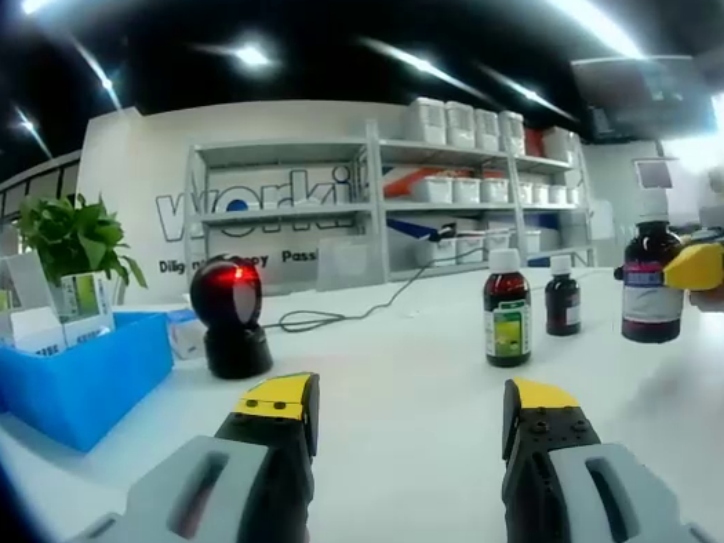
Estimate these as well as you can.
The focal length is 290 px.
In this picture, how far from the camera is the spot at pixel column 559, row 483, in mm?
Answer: 41 mm
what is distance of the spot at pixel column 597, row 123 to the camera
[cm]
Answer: 69 cm
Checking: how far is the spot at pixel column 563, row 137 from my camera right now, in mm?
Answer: 3069 mm
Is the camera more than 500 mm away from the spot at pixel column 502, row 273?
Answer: no
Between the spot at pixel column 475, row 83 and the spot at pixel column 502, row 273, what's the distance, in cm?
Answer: 377 cm
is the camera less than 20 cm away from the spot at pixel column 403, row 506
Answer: yes
